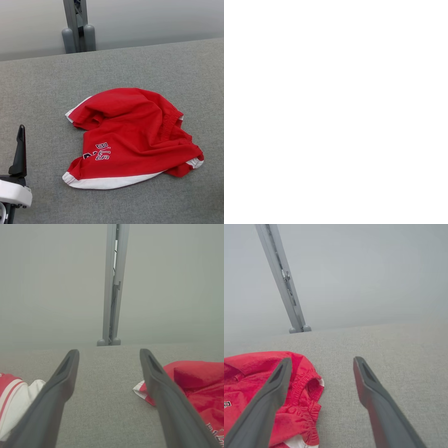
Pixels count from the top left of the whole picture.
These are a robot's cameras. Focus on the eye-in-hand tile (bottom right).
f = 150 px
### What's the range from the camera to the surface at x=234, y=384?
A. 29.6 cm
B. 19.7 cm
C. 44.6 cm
A

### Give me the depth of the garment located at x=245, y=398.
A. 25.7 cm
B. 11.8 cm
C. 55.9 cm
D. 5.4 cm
A

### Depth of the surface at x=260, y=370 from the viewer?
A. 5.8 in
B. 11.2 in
B

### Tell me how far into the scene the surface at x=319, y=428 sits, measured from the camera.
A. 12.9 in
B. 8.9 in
B

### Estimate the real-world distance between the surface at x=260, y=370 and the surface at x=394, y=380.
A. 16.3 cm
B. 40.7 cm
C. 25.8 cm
C

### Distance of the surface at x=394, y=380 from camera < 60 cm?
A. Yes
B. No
A

